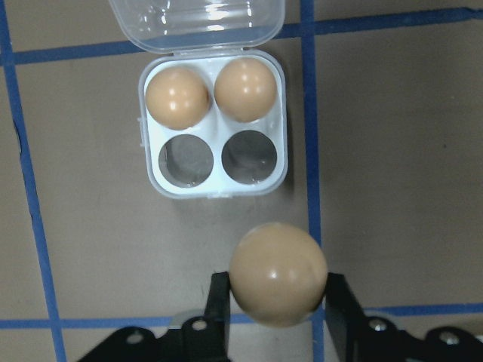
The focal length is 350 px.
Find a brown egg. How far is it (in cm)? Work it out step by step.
Location: (277, 265)
Endpoints: (265, 324), (290, 224)
Size in the image = √((290 − 265)² + (324 − 224)²) = 103 px
True size ≈ 4.3 cm
Distance from the camera = focal length × true size / size in the image = 350 × 4.3 / 103 = 14.6 cm
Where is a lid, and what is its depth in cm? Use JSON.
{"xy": [164, 26], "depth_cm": 24.4}
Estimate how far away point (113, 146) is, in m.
0.287
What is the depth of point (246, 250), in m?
0.149
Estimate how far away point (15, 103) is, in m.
0.285
